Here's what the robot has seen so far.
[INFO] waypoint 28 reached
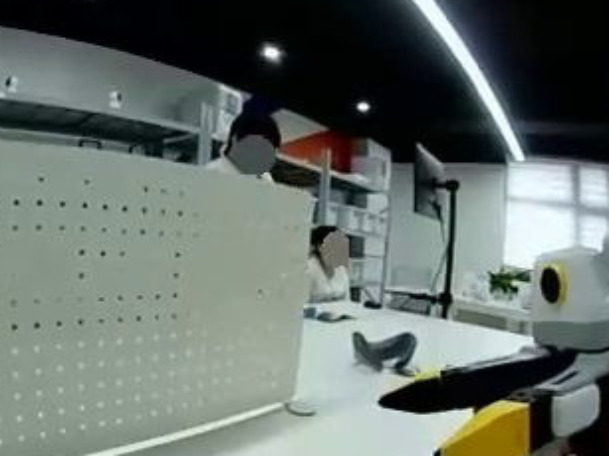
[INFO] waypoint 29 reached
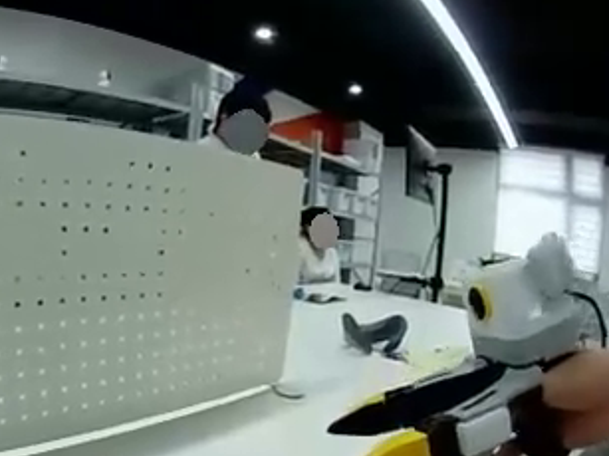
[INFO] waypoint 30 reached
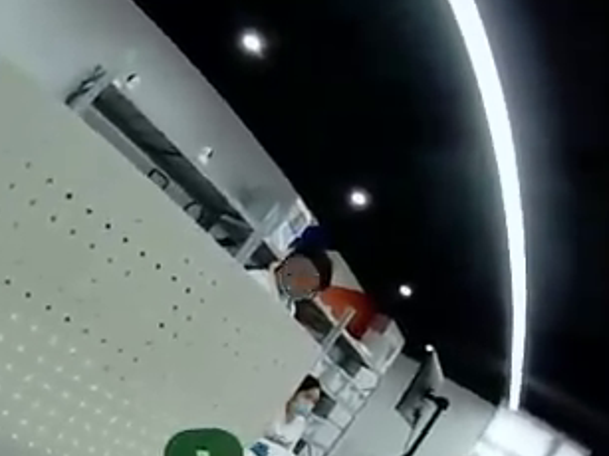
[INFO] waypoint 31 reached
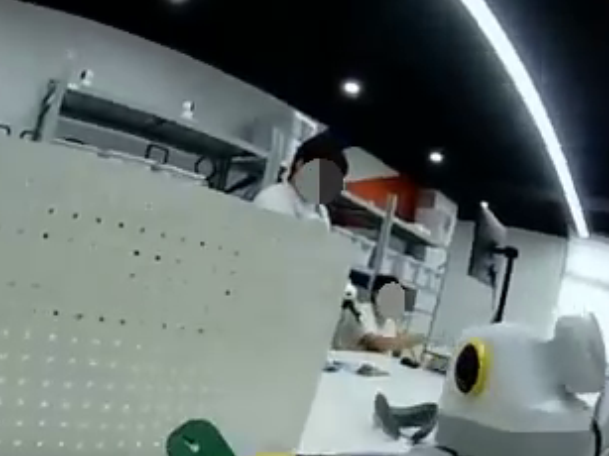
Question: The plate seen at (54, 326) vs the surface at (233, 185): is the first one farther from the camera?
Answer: No

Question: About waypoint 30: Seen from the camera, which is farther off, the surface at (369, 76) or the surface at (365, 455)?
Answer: The surface at (365, 455)

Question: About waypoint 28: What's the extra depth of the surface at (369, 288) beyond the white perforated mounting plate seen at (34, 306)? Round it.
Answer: 16 ft

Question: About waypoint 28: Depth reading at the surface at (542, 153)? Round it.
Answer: 18 ft

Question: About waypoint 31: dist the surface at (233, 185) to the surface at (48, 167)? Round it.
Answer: 10 ft

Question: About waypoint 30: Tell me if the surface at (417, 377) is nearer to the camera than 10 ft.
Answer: Yes

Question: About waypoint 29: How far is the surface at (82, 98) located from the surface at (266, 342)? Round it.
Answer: 8 ft

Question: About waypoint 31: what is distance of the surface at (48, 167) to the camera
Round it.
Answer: 1 ft

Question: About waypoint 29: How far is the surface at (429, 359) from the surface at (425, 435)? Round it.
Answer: 3 ft

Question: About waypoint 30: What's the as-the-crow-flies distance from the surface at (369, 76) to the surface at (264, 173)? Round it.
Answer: 5 ft

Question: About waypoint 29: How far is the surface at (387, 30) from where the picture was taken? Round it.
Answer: 12 ft

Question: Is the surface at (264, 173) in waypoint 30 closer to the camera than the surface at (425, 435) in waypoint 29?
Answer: No

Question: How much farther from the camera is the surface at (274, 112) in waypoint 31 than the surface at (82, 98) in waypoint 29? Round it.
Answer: 5 ft

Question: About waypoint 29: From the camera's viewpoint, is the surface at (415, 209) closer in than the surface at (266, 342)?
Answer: No

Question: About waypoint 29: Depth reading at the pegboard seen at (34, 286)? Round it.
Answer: 1 ft

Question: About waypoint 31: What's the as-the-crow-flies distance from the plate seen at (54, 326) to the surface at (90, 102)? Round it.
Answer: 7 ft

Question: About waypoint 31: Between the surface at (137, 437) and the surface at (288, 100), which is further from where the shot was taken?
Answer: The surface at (288, 100)

